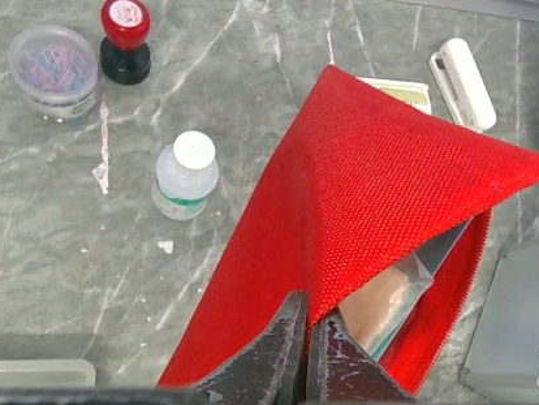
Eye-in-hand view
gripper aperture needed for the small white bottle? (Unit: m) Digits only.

0.043

